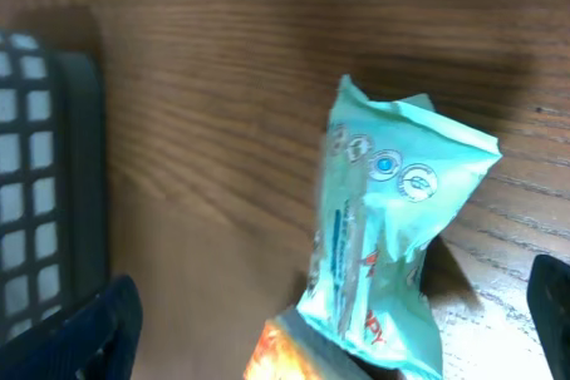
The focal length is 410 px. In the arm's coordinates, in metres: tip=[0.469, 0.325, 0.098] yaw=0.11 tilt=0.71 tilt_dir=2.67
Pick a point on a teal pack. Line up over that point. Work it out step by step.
Teal pack: pixel (408, 161)
Spot straight below the gripper: (436, 235)
Error right in the image ~ -0.009 m
Error up in the image ~ 0.028 m
Image right, in the arm's axes = (cos(yaw), sin(yaw)) = (cos(0.11), sin(0.11)) = (0.994, 0.110)
Image up, in the arm's axes = (-sin(yaw), cos(yaw)) = (-0.110, 0.994)
Move = error right * image right + error up * image up = -0.009 * (0.994, 0.110) + 0.028 * (-0.110, 0.994) = (-0.012, 0.027) m
New position = tip + move = (0.469, 0.325) + (-0.012, 0.027) = (0.457, 0.352) m
Length of the move = sqrt((-0.012)**2 + 0.027**2) = 0.030 m
Lined up to begin with (within 0.02 m)? 0.030 >= 0.02, so no
